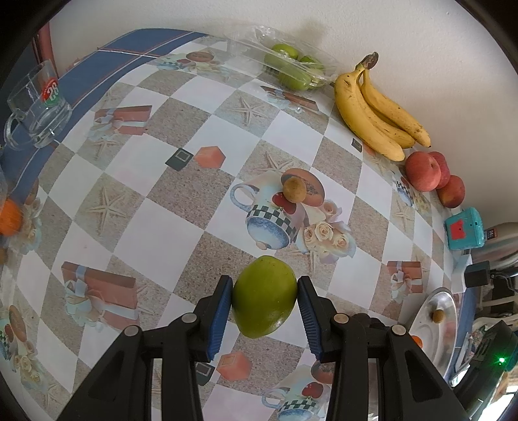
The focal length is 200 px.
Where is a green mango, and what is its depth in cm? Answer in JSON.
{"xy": [264, 299], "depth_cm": 10.1}
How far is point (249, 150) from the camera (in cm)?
20.3
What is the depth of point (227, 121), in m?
0.205
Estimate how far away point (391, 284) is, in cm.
21.0
